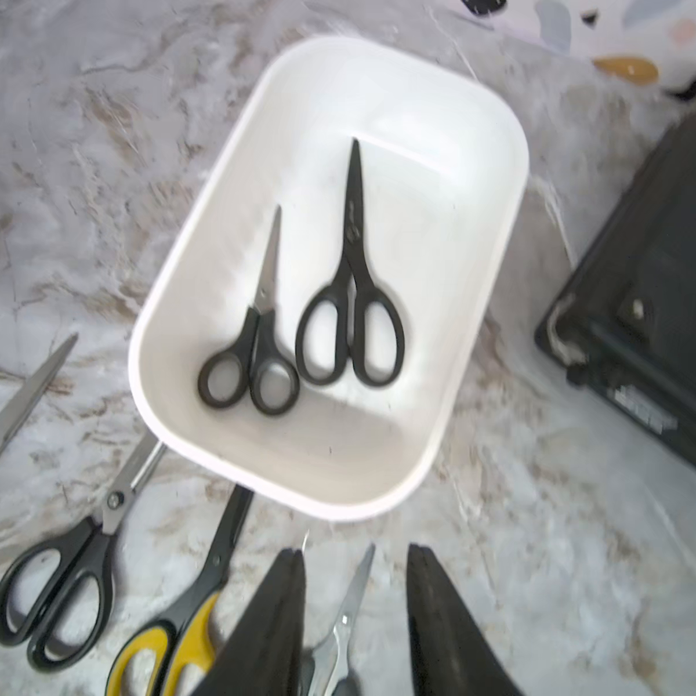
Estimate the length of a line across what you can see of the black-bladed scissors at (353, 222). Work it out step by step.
Real span ~ 15.5 cm
Edges: (349, 356), (356, 139)
Span in pixels = sqrt((356 - 349)**2 + (356 - 139)**2) = 217 px
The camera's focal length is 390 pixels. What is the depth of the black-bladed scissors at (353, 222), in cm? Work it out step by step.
Depth = focal length * real span / span in pixels = 390 * 15.5 / 217 = 27.9 cm
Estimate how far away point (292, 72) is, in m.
0.243
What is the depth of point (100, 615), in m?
0.227
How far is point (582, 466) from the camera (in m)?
0.257
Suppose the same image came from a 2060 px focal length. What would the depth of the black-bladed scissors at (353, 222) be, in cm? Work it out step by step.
Depth = focal length * real span / span in pixels = 2060 * 15.5 / 217 = 147.1 cm
